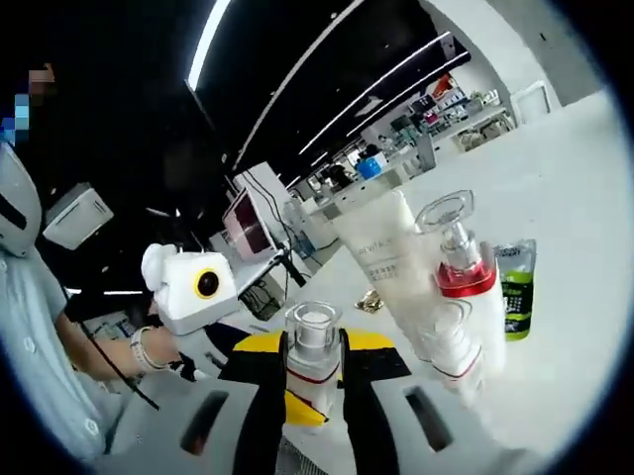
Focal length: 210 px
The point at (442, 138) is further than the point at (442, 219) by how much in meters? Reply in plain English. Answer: Something like 1.746 meters.
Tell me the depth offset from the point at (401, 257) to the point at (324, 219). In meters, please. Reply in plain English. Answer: Around 3.864 meters deeper.
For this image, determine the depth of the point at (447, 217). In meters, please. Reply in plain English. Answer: The point at (447, 217) sits about 0.093 meters away.
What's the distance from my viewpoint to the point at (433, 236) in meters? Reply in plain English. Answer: Roughly 0.101 meters from the viewpoint.
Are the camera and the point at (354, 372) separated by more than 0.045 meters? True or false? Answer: true
